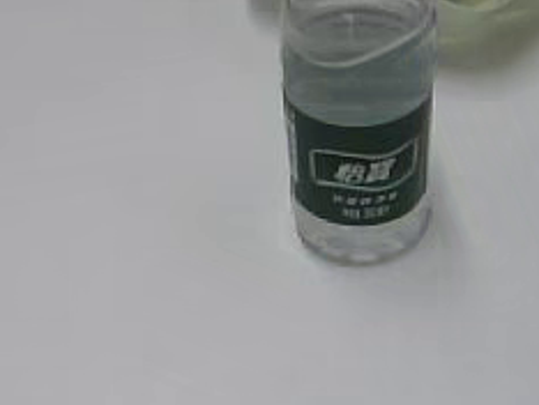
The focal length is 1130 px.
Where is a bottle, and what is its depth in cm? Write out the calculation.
Pixel: (360, 42)
Opposite edges: (282, 42), (434, 42)
Size in pixels = 434 − 282 = 152 px
Physical size ≈ 5.5 cm
Depth = focal length × physical size / size in pixels = 1130 × 5.5 / 152 = 40.9 cm
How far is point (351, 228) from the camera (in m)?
0.463
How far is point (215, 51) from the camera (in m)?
0.589
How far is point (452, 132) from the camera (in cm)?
53.4
